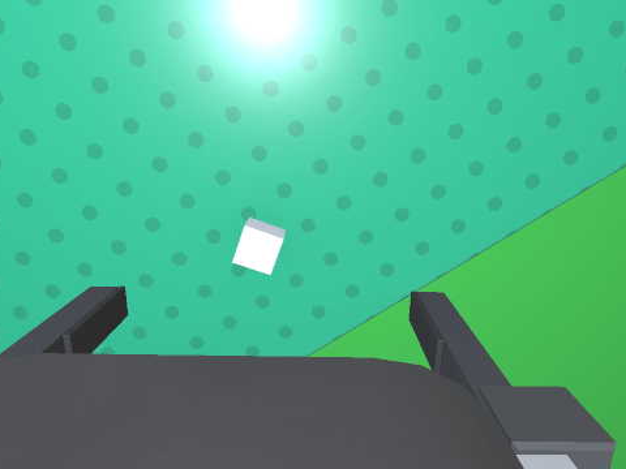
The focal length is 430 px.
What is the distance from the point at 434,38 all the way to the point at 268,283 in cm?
16.9

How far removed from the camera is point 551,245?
3.231 feet

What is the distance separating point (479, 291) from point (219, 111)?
0.919 meters

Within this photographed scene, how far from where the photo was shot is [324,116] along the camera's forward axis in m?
0.238

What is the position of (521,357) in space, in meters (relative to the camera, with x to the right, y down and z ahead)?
(0.525, 0.311, 1.061)

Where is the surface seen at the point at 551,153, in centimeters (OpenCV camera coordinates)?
(13.9, -4.8, 24.6)

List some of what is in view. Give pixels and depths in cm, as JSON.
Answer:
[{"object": "cube", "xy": [258, 246], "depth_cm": 23.4}]

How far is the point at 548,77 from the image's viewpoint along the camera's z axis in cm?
23.5

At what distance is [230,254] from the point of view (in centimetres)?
25.8

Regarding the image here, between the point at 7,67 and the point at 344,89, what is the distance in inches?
7.04

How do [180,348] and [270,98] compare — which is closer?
[270,98]

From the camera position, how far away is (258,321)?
0.270 metres

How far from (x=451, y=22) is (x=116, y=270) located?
23.7cm

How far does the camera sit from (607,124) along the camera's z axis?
242 millimetres

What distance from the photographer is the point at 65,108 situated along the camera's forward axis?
0.235 meters

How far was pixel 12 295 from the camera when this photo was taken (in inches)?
10.32

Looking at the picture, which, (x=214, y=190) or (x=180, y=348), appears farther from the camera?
(x=180, y=348)
